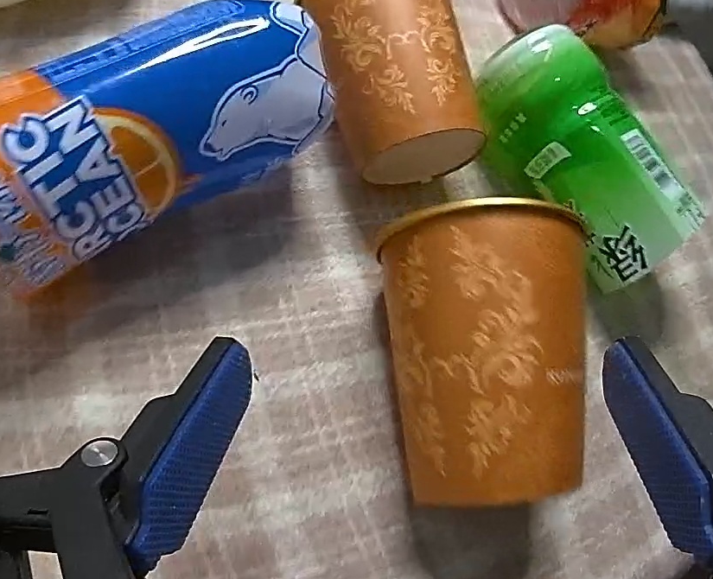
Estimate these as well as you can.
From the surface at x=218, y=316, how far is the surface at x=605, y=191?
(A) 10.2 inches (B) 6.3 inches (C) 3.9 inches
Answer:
(B)
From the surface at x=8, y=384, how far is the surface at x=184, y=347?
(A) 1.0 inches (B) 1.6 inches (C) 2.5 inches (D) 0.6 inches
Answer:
(C)
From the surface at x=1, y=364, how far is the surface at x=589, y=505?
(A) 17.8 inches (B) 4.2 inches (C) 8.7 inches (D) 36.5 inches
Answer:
(C)
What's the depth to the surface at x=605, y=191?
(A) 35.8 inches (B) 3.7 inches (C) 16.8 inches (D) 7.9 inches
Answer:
(D)
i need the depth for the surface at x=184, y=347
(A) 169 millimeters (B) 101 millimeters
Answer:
(A)
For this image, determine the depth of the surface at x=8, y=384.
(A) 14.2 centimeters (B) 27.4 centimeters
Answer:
(A)
